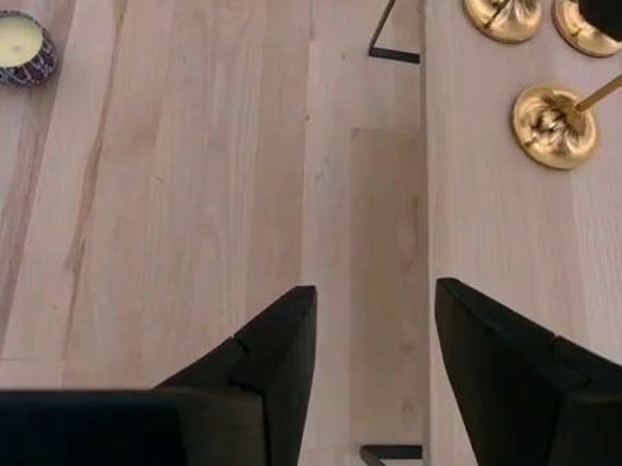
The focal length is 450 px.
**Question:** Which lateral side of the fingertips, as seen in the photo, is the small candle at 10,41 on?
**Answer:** left

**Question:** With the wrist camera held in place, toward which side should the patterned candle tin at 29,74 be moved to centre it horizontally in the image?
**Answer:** right

